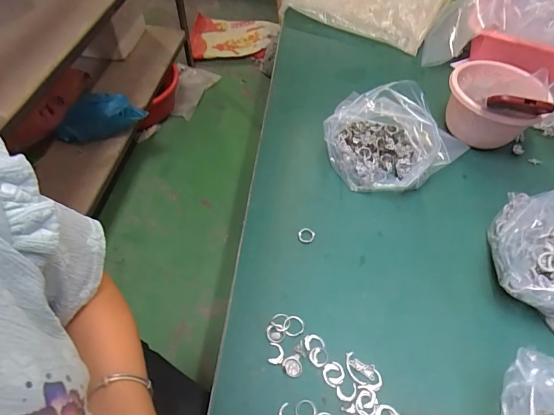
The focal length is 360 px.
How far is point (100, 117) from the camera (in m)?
1.171
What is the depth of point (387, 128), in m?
0.474
